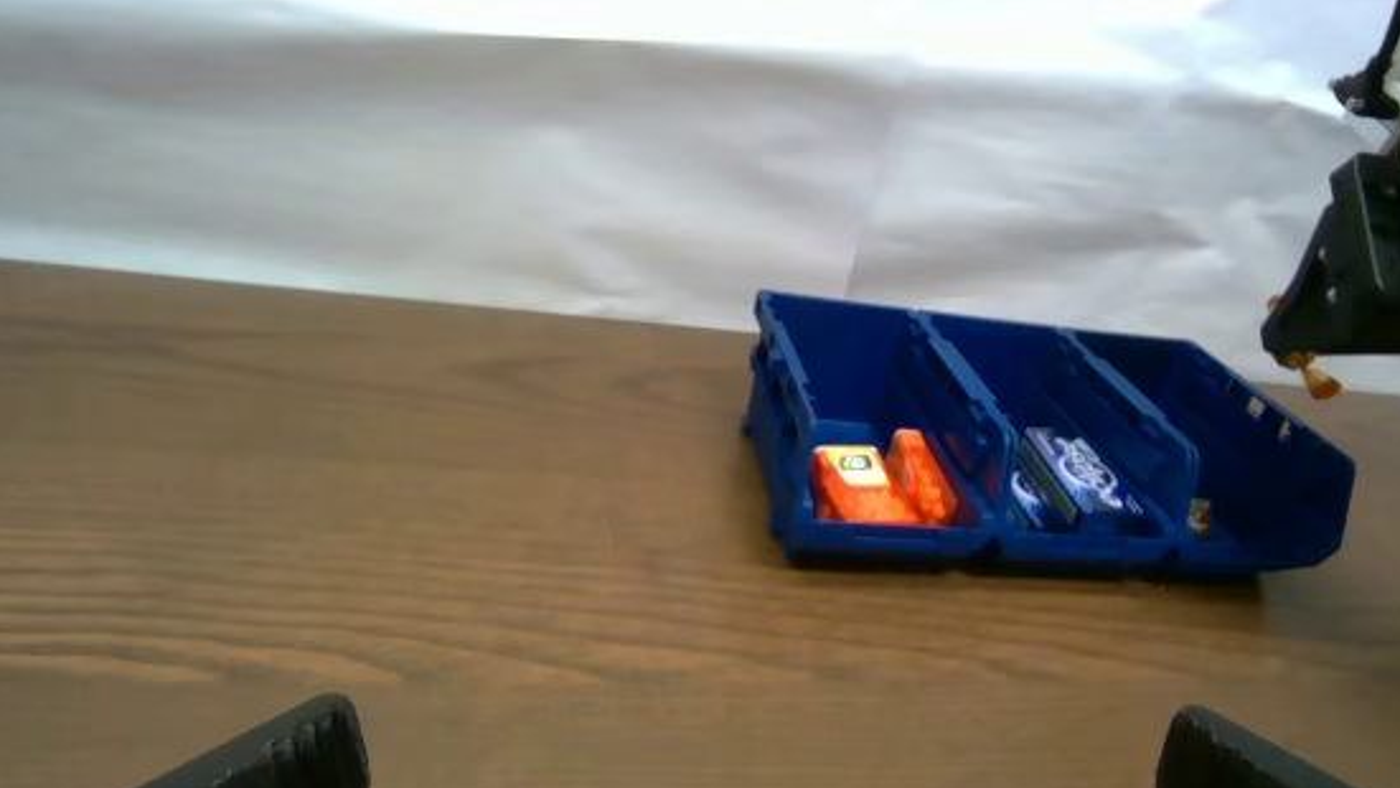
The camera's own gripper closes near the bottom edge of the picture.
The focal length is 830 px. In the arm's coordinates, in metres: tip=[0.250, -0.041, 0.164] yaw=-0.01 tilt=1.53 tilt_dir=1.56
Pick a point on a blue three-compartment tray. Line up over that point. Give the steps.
Blue three-compartment tray: at (867, 369)
Spot straight below the gripper: below the picture
Gap right in the picture ~ 0.070 m
Gap up in the picture ~ 0.410 m
Picture right, in the arm's axes = (cos(yaw), sin(yaw)) = (cos(-0.01), sin(-0.01)) = (1.000, -0.010)
Picture up, in the arm's axes = (-sin(yaw), cos(yaw)) = (0.010, 1.000)
Move = gap right * picture right + gap up * picture up = 0.070 * (1.000, -0.010) + 0.410 * (0.010, 1.000) = (0.074, 0.409) m
Goal = tip + move = (0.250, -0.041) + (0.074, 0.409) = (0.324, 0.368) m
Length of the move = sqrt(0.074**2 + 0.409**2) = 0.416 m
Already lined up (within 0.02 m)? 0.416 >= 0.02, so no
